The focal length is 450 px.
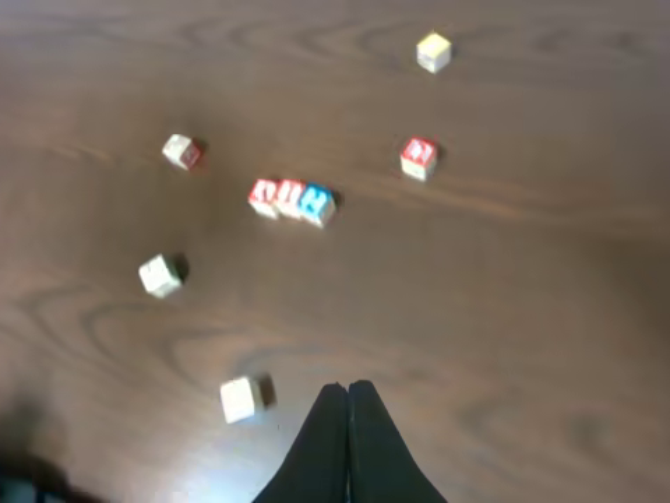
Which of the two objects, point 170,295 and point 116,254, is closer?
point 170,295

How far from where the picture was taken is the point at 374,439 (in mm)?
70

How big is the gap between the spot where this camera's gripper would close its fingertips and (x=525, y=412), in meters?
0.376

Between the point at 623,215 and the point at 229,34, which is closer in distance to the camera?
the point at 623,215

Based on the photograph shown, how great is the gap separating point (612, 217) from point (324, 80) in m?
0.395

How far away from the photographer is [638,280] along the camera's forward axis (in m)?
0.435

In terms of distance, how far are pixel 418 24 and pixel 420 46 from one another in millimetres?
80

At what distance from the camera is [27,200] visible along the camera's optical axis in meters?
0.640

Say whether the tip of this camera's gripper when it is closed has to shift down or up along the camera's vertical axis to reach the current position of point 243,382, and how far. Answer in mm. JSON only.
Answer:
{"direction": "down", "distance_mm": 93}

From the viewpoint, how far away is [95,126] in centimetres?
67.3

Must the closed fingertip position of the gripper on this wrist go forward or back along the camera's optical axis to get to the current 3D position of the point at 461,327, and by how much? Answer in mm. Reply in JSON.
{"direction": "forward", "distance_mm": 357}

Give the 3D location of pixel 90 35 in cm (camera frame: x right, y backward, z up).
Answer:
(-41.7, -76.7, 36.7)

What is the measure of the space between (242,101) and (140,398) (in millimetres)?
405

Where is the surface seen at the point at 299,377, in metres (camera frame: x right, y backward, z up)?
(-0.036, -0.464, -0.129)

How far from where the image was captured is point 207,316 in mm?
512

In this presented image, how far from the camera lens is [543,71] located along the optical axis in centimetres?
55.6

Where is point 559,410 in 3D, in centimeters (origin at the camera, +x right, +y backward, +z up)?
(20.3, -40.5, -14.3)

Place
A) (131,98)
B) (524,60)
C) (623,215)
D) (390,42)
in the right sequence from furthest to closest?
(131,98) > (390,42) > (524,60) > (623,215)

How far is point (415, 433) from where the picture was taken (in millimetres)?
421

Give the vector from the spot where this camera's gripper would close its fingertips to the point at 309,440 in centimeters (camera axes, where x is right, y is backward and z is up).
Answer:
(-0.5, 2.4, 0.5)

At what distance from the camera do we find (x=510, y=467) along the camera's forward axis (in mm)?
395

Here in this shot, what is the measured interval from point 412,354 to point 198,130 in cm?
41.8

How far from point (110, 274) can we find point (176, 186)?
137mm

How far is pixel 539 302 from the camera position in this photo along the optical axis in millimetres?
446

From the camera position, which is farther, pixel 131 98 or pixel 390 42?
pixel 131 98

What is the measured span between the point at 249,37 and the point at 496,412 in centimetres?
61.4

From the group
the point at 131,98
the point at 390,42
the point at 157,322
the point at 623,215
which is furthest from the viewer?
the point at 131,98
